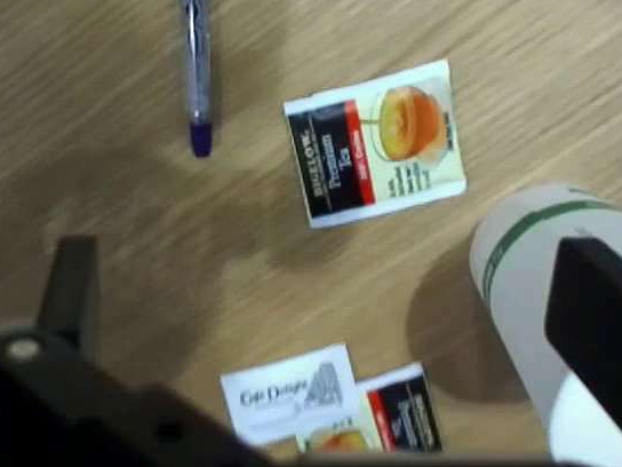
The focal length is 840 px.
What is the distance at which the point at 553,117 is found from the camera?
345mm

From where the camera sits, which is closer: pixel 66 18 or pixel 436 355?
pixel 66 18

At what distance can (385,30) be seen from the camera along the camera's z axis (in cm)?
31.6

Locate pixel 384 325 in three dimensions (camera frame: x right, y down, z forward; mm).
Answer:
(30, 39, 374)

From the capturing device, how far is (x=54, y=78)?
300 mm

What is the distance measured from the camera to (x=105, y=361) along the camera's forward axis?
0.36 meters

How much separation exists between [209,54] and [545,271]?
139 millimetres

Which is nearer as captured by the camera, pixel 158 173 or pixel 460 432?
pixel 158 173

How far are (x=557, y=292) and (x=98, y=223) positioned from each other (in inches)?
8.15

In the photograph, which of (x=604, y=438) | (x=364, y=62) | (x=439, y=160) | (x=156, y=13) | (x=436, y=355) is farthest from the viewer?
(x=436, y=355)

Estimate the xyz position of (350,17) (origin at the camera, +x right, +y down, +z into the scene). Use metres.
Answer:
(0.014, -0.080, 0.312)

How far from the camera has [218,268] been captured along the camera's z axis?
34.8 cm

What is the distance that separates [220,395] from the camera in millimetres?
376

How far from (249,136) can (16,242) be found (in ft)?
0.34

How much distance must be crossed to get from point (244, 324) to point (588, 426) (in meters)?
0.14

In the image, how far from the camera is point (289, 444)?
39.0 cm

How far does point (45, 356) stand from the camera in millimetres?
110

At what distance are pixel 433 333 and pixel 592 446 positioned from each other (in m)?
0.11

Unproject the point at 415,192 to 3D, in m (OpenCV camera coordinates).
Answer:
(0.040, -0.017, 0.348)

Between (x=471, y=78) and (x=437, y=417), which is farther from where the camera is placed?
(x=437, y=417)

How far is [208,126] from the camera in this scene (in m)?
0.32

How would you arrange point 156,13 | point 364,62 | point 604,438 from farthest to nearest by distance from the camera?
point 364,62, point 156,13, point 604,438

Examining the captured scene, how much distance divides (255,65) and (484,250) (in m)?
0.12
